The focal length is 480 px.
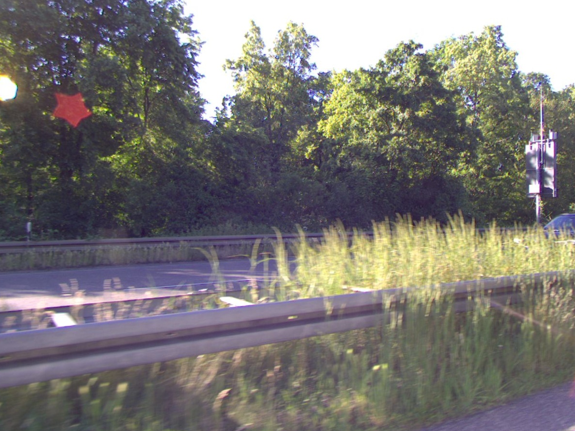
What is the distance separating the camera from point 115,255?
45.9 ft

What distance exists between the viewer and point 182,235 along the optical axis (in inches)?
601

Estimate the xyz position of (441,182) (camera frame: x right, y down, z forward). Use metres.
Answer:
(7.98, -1.67, 24.78)

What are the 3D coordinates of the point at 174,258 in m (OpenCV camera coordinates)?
(-3.48, 1.27, 14.58)

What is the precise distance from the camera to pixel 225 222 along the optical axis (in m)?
19.7

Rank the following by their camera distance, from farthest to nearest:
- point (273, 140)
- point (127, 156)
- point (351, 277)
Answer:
point (273, 140), point (127, 156), point (351, 277)

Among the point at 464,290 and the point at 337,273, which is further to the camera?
the point at 464,290

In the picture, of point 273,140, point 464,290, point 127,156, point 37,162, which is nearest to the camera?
point 464,290

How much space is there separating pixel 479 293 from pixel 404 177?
2001cm

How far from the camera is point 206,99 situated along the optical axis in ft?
178

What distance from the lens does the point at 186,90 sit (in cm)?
2015

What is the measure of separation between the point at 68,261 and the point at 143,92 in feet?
33.0

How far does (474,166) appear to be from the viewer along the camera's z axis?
110 feet

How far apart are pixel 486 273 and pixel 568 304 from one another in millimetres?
1006

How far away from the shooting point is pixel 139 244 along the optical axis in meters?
14.6

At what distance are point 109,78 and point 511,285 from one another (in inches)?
558

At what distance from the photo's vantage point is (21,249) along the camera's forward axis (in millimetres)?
12986

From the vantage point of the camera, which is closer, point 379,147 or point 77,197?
point 77,197

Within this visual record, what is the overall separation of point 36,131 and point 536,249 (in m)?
16.1

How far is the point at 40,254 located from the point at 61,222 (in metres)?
5.16

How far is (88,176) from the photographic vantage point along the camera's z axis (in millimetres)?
18684

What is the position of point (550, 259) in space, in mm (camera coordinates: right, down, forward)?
(3237, 521, 5985)

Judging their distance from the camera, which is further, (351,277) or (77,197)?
(77,197)
